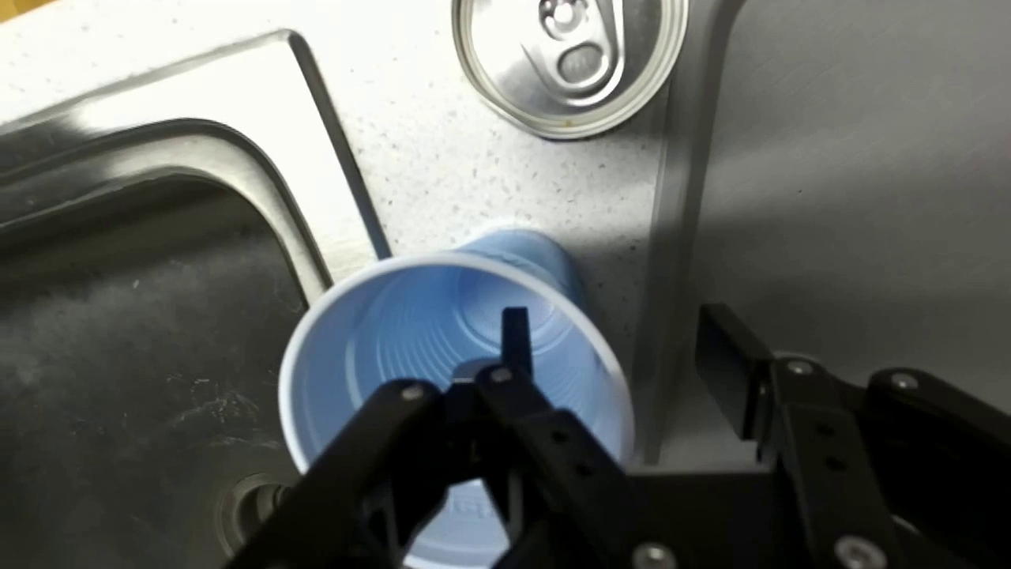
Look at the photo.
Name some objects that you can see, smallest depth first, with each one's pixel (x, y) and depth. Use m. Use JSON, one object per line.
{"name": "silver metal can", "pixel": [558, 69], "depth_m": 0.133}
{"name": "stainless steel sink", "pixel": [166, 235], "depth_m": 0.394}

